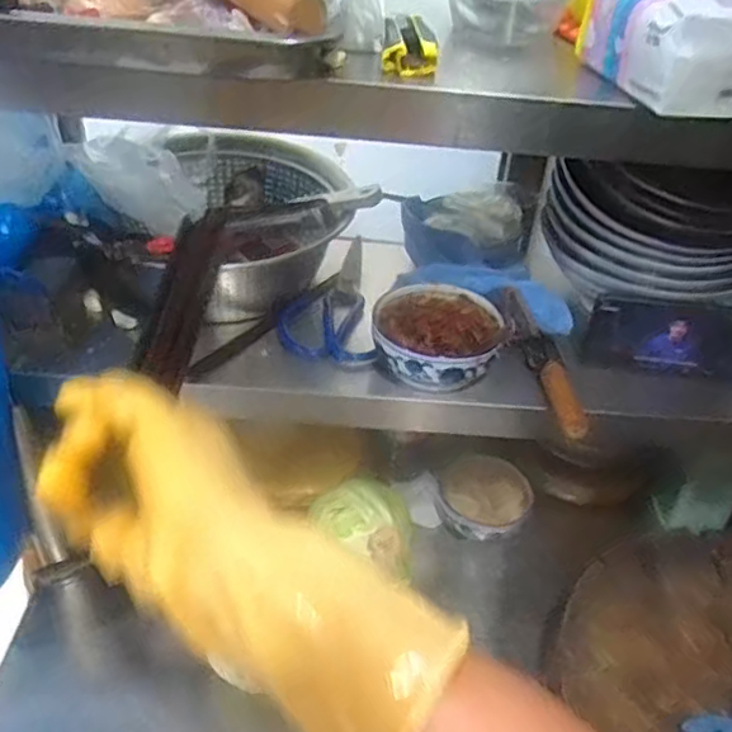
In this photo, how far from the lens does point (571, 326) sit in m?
0.725

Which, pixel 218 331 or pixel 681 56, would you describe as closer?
pixel 681 56

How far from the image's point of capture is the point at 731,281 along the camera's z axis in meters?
0.664

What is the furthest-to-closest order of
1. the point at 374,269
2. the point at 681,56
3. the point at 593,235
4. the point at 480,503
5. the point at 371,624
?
1. the point at 480,503
2. the point at 374,269
3. the point at 593,235
4. the point at 681,56
5. the point at 371,624

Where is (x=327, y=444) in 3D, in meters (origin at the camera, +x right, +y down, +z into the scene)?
(-0.048, 0.101, 0.950)

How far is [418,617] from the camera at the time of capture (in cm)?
35.4

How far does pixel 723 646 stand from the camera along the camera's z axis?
0.761 meters

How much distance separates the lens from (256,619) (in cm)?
35.2

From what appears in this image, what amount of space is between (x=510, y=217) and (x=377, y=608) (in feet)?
1.814

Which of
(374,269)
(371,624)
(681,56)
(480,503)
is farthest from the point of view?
(480,503)

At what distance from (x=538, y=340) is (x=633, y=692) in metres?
0.362

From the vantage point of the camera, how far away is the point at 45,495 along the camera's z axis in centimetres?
39.1

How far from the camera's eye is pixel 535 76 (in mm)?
618

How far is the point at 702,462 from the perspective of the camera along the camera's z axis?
899 millimetres

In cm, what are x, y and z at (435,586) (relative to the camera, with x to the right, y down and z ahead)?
(9.2, 28.9, 95.9)

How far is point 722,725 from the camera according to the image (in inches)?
26.37

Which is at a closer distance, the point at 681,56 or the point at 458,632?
the point at 458,632

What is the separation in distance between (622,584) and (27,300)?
67.3 cm

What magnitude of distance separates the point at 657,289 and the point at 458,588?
0.471 m

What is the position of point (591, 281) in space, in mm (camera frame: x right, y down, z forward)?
(221, -83, 718)

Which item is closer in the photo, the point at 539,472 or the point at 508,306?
the point at 508,306

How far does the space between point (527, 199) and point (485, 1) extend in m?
0.273

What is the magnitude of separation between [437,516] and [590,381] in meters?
0.299
